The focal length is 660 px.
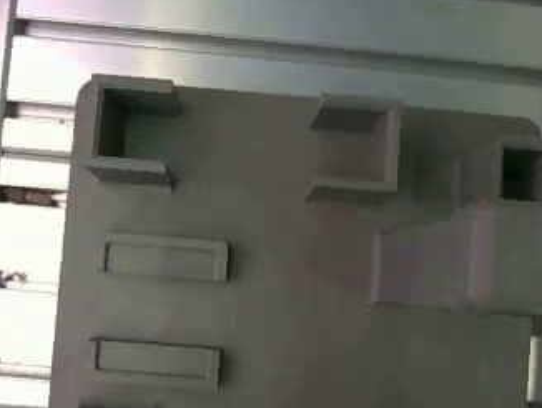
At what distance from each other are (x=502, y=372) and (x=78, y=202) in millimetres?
210

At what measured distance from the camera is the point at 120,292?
29.3 cm

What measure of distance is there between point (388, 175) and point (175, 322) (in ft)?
0.371

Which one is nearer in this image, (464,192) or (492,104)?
(464,192)

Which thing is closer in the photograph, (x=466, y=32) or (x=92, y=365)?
(x=92, y=365)

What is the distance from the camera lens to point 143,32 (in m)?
0.316

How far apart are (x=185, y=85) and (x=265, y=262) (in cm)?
9.1

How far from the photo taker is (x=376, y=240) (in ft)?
0.998

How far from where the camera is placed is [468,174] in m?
0.301

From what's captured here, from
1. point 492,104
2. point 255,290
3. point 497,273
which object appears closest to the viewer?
point 497,273

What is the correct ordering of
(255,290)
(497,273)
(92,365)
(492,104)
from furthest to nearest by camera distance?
(492,104)
(255,290)
(92,365)
(497,273)

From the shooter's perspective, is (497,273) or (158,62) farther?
(158,62)

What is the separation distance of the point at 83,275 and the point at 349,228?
0.123 meters

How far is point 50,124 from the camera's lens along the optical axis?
307 mm

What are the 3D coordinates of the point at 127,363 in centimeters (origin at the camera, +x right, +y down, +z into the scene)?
(-6.3, 7.0, 28.1)

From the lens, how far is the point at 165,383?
0.280 metres

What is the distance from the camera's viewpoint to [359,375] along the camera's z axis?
0.299m

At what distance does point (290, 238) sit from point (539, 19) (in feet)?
0.535

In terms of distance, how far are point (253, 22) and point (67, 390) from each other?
0.192 meters

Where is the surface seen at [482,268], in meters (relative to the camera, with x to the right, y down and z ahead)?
(0.053, 0.017, 0.168)

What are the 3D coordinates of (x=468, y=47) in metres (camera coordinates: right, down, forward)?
(0.094, -0.075, 0.326)

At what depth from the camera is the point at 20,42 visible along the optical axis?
1.015ft

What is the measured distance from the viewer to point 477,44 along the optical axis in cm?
32.7
